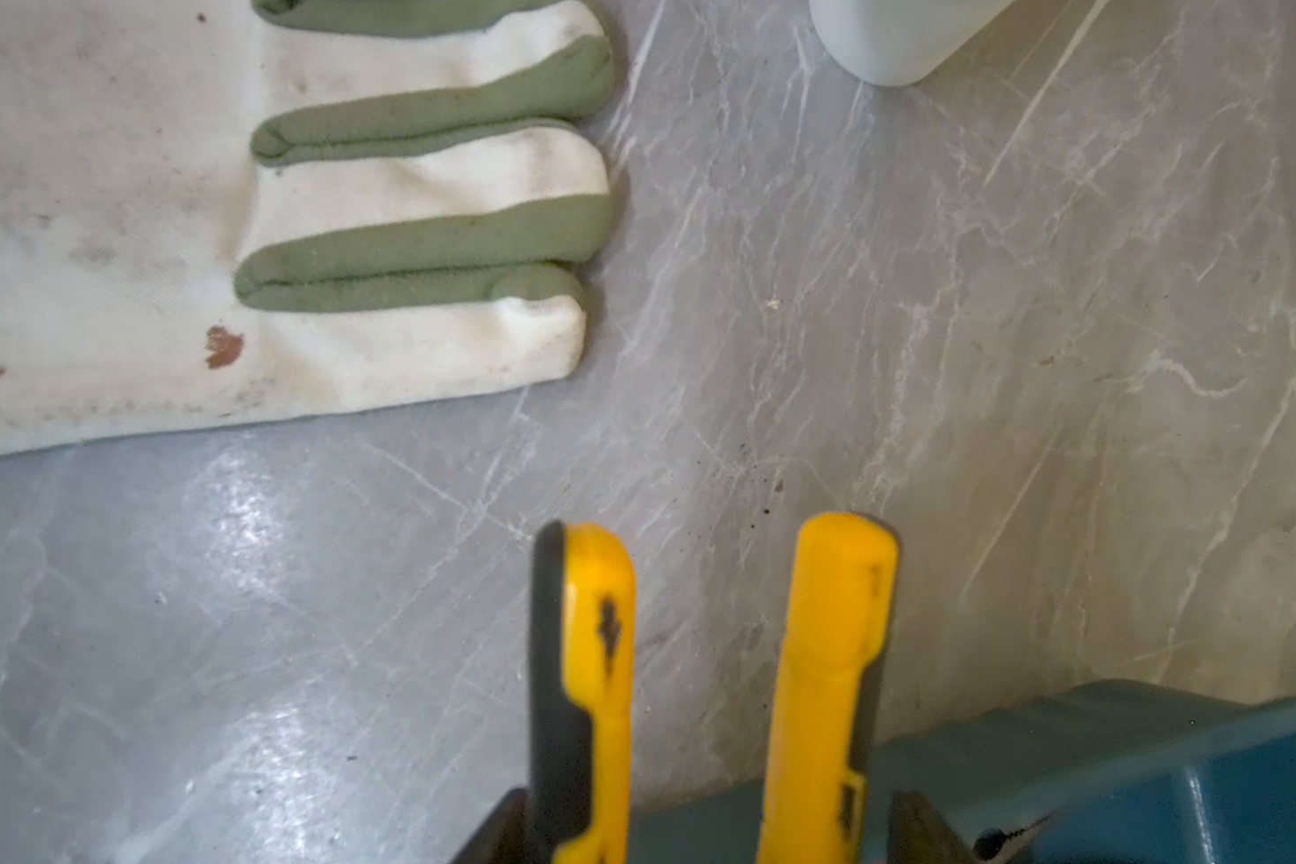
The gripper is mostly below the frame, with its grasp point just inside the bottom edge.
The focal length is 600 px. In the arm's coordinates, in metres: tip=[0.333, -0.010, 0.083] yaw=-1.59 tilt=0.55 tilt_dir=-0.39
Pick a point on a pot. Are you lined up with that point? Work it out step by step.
Pot: at (891, 27)
Going straight down, the gripper lands at: (649, 687)
Gap right in the image ≈ 0.064 m
Gap up in the image ≈ 0.170 m
Image right, in the arm's axes = (cos(yaw), sin(yaw)) = (cos(-1.59), sin(-1.59)) = (-0.019, -1.000)
Image up, in the arm's axes = (-sin(yaw), cos(yaw)) = (1.000, -0.019)
Move = gap right * image right + gap up * image up = 0.064 * (-0.019, -1.000) + 0.170 * (1.000, -0.019) = (0.169, -0.067) m
New position = tip + move = (0.333, -0.010) + (0.169, -0.067) = (0.502, -0.077) m
Length of the move = sqrt(0.169^2 + (-0.067)^2) = 0.182 m
Lined up (within 0.02 m)? 0.182 >= 0.02, so no
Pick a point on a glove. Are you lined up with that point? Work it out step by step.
Glove: at (79, 248)
Going straight down, the gripper lands at: (649, 687)
Gap right in the image ≈ -0.135 m
Gap up in the image ≈ 0.106 m
Image right, in the arm's axes = (cos(yaw), sin(yaw)) = (cos(-1.59), sin(-1.59)) = (-0.019, -1.000)
Image up, in the arm's axes = (-sin(yaw), cos(yaw)) = (1.000, -0.019)
Move = gap right * image right + gap up * image up = -0.135 * (-0.019, -1.000) + 0.106 * (1.000, -0.019) = (0.109, 0.133) m
New position = tip + move = (0.333, -0.010) + (0.109, 0.133) = (0.442, 0.123) m
Length of the move = sqrt(0.109^2 + 0.133^2) = 0.172 m
Lined up (within 0.02 m)? 0.172 >= 0.02, so no
